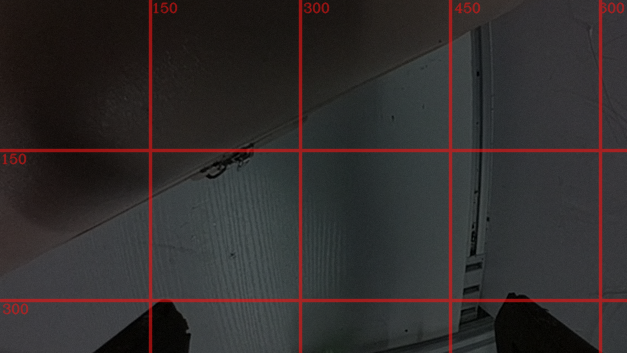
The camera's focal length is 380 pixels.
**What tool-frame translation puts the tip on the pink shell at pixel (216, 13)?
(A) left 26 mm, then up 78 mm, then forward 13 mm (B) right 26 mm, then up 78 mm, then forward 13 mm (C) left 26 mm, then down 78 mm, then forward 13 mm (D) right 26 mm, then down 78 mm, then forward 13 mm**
A

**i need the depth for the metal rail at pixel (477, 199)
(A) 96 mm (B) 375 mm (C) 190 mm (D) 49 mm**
B

